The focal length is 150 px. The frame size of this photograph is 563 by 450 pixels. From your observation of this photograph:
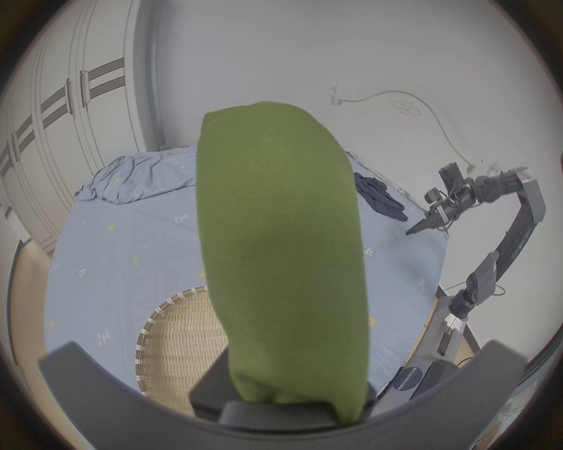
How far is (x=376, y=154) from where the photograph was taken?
3.312ft

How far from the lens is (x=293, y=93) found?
4.592 feet

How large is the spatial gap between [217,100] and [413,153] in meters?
1.689

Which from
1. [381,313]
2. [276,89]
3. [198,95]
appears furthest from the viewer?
[276,89]

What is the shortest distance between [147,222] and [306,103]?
5.962 ft

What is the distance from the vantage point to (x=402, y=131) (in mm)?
771

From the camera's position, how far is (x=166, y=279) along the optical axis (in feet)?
1.035

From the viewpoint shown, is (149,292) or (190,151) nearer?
(149,292)

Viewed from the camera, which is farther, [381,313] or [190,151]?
[190,151]

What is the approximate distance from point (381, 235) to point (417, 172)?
2.286ft

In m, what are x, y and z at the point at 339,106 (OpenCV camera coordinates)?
(0.521, -1.078, 1.101)

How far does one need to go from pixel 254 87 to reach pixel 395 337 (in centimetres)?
199.0

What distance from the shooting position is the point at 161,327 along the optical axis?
0.682ft

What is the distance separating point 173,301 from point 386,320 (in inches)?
20.52

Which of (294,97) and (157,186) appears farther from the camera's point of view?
(294,97)

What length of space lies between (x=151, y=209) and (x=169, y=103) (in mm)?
1198

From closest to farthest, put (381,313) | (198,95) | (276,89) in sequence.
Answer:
(381,313) → (198,95) → (276,89)

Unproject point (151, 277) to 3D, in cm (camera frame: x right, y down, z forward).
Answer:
(-33.9, 13.6, 30.6)

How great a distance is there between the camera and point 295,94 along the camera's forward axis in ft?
4.672

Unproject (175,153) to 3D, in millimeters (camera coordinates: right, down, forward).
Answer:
(-582, -396, 681)

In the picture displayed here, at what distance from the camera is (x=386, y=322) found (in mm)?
319

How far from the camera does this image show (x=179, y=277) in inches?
12.88

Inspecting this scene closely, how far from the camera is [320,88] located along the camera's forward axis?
1.168 meters
